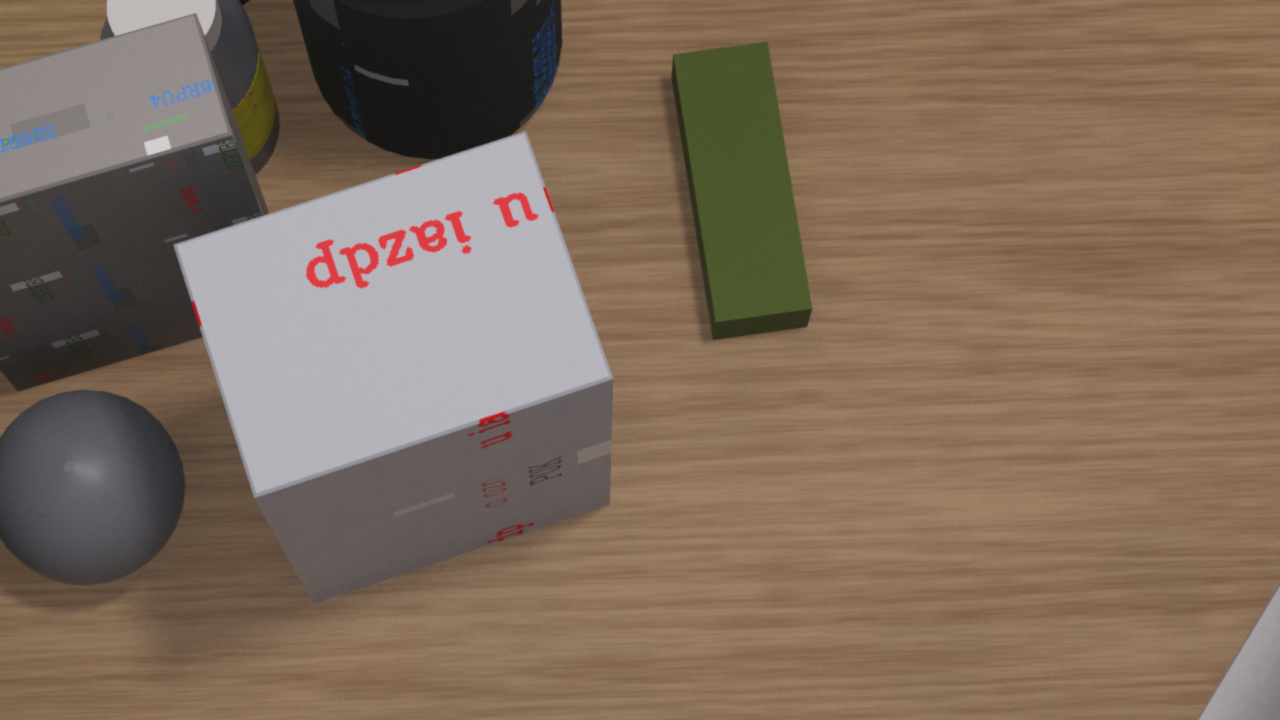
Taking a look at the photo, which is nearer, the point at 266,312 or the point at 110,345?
the point at 266,312

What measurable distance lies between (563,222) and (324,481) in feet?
0.646

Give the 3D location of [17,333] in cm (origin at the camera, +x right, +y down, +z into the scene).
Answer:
(-17.6, -0.8, 82.9)

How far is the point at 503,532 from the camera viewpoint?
0.863 m

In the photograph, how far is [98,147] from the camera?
2.388 feet

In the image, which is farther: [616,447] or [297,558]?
[616,447]

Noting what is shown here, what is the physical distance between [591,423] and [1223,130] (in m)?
0.258

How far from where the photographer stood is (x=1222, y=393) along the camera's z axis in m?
0.889

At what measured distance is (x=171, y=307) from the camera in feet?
2.788

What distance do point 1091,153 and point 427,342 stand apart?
27.2cm

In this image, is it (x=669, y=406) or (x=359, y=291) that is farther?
(x=669, y=406)

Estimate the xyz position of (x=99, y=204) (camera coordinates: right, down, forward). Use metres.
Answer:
(-0.138, -0.040, 0.748)

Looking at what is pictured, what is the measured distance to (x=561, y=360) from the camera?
2.379ft

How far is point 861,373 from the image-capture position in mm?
889

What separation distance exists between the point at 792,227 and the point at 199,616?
0.211 meters

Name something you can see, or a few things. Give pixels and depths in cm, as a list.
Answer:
- box [407, 366]: 72.4 cm

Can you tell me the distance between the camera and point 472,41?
2.649 ft

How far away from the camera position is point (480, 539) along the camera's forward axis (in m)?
0.861
